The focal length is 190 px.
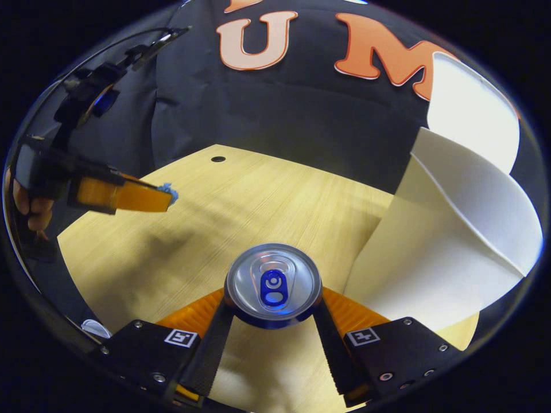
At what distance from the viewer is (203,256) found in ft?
0.77

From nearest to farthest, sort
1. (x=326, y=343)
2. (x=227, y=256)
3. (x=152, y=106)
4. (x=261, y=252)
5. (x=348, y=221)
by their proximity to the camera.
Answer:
(x=326, y=343) < (x=261, y=252) < (x=227, y=256) < (x=348, y=221) < (x=152, y=106)

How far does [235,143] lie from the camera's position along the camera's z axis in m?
0.60

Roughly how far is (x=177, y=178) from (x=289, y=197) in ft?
0.89

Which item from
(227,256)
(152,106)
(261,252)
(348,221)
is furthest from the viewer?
(152,106)

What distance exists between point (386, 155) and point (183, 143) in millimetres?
752

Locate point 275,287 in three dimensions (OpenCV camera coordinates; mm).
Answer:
(0, 58, 104)

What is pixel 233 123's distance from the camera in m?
0.54

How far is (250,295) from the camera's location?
3.97 inches

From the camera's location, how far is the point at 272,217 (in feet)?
1.03

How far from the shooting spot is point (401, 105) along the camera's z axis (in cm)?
27.9

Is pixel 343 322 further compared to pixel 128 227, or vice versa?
pixel 128 227

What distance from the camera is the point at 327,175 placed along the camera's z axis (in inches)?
18.20

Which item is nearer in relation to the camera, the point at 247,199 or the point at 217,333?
the point at 217,333

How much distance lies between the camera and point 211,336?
68mm

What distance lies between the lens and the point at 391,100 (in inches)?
11.17

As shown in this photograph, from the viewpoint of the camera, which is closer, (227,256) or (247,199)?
(227,256)

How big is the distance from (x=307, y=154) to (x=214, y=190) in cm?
29.4

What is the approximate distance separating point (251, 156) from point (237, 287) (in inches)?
18.64

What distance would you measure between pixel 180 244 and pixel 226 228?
3.14 inches

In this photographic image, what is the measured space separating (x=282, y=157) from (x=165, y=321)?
55.2 cm

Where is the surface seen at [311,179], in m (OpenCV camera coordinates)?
(0.089, -0.074, 0.436)

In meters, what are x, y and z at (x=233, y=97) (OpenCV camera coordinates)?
(-0.127, -0.386, 0.465)
